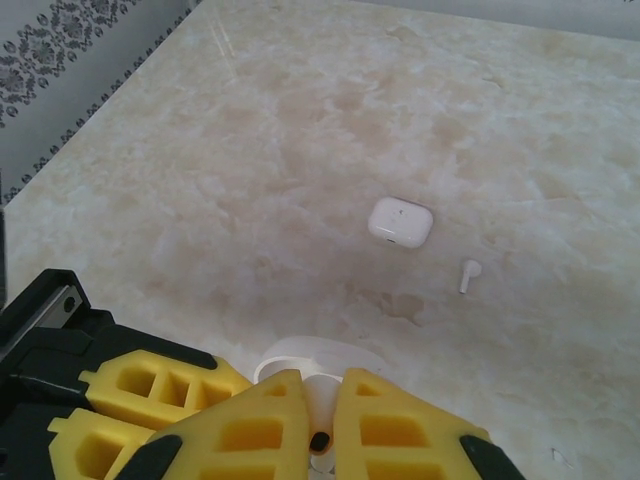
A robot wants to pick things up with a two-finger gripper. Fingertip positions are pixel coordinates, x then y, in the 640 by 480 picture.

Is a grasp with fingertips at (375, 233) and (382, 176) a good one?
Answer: No

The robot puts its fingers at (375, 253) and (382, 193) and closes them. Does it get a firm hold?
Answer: Yes

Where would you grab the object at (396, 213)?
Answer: [[379, 258], [420, 198]]

